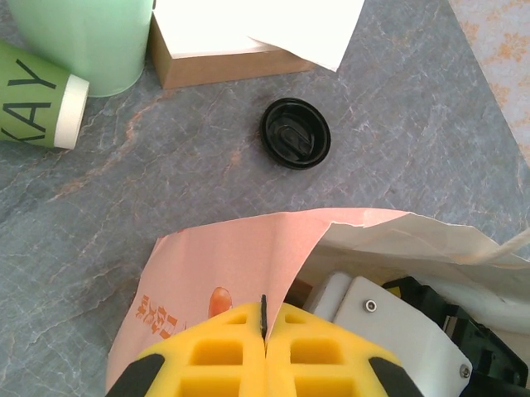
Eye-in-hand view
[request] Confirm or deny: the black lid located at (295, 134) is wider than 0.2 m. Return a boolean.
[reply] false
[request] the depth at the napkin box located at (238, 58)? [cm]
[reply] approx. 34.4 cm
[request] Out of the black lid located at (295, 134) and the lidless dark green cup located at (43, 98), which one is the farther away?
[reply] the black lid
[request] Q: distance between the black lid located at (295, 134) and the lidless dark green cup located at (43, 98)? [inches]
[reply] approx. 10.4 in
